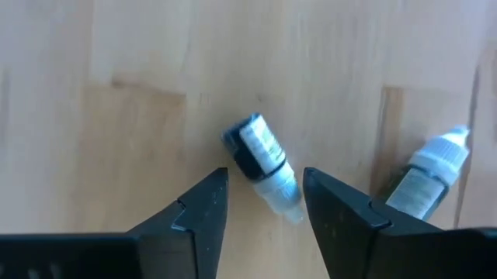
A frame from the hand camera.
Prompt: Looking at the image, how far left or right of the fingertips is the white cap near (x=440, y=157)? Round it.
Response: 7 cm to the right to line up with the white cap near (x=440, y=157).

